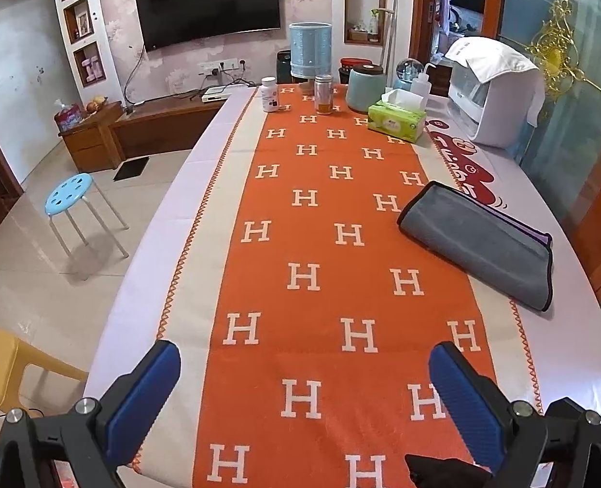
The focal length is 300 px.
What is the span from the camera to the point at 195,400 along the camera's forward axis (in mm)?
300

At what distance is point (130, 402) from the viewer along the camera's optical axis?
69 mm

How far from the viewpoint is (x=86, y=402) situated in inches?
2.45

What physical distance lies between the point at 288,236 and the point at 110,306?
126.2 centimetres

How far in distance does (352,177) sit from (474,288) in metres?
0.31

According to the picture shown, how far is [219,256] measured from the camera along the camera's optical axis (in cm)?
44.9

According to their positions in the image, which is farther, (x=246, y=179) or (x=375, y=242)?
(x=246, y=179)

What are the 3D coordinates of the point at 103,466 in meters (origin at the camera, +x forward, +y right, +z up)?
(0.042, -0.045, -0.050)

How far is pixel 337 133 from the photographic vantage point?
705mm

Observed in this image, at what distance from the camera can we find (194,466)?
0.25 m

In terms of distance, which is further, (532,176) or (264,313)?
(532,176)

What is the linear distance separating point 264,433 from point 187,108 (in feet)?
7.06

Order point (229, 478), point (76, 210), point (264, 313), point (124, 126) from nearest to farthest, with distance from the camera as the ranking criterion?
point (229, 478), point (264, 313), point (76, 210), point (124, 126)

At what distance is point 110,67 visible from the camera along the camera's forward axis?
180.3 centimetres

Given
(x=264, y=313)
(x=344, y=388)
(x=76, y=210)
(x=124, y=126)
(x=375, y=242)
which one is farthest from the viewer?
(x=124, y=126)

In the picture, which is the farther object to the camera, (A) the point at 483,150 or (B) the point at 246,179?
(A) the point at 483,150

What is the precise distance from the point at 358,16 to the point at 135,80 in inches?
73.42

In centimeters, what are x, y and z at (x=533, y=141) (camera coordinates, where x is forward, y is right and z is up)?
(62.0, 66.2, 30.4)

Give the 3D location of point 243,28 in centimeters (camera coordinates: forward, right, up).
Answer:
(172.7, -41.2, 158.0)

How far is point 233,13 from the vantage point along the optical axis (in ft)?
5.34

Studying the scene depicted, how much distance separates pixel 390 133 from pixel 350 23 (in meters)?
1.62

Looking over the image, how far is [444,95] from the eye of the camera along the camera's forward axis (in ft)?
5.16

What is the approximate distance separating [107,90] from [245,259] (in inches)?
102.06
